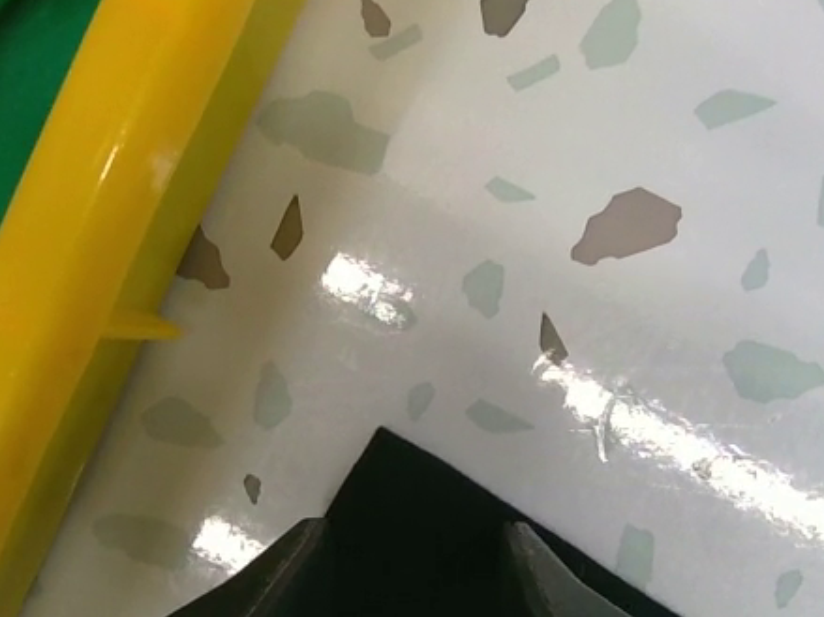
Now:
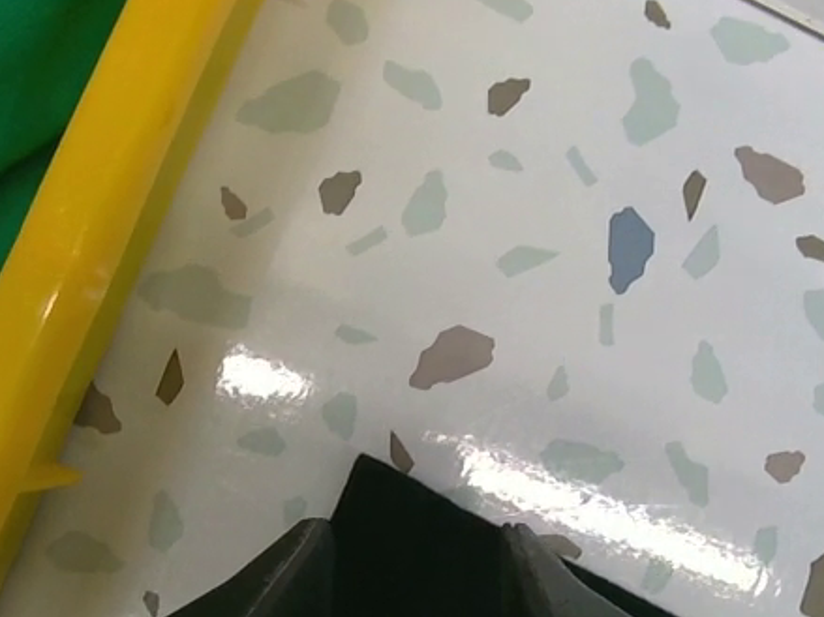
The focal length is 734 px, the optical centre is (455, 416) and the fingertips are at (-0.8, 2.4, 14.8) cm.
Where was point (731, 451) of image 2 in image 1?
out of view
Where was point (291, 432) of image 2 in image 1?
[424, 304]
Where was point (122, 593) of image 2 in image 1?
[222, 473]
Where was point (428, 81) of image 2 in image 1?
out of view
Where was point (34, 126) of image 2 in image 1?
out of view
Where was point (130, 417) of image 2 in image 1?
[240, 271]
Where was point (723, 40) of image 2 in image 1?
out of view
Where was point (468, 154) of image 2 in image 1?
out of view
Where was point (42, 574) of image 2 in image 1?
[137, 440]
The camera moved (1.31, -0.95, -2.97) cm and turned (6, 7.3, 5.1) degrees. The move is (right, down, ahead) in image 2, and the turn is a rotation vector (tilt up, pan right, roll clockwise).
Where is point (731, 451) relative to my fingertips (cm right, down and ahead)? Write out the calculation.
Same point in image 1: out of view, so can't triangulate
Estimated depth ≈ 19.0 cm
Right of the camera = (x - centre x) × depth / focal length = (731 - 455) × 19.0 / 734 = 7.1 cm
Down from the camera = (y - centre y) × depth / focal length = (451 - 416) × 19.0 / 734 = 0.9 cm
Offset = (right, down, depth) - fingertips = (7.1, 0.9, 19.0) - (-0.8, 2.4, 14.8) = (7.9, -1.5, 4.2) cm
Between the fingers? no
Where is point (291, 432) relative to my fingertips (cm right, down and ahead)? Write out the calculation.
Same point in image 1: (424, 304)
Lens distortion: small
With the camera's turn undone = (424, 304) rotated by (-6, -7.3, -5.1) degrees = (324, 388)
Shift in y = 388 - 432 = -44 px
Pixels from centre = 388 - 416 = -28 px
Depth = (focal length × move down - pixels from centre × move ahead) / shift = (734 × (-0.95) - (-28) × (-2.97)) / (-44) = (-697.3 - 83.16) / (-44) = -780.46 / (-44) = 17.7 cm
Right of the camera = (x - centre x) × depth / focal length = (291 - 455) × 17.7 / 734 = -4.0 cm
Down from the camera = (y - centre y) × depth / focal length = (432 - 416) × 17.7 / 734 = 0.4 cm
Offset = (right, down, depth) - fingertips = (-4.0, 0.4, 17.7) - (-0.8, 2.4, 14.8) = (-3.2, -2.0, 2.9) cm
Between the fingers? no
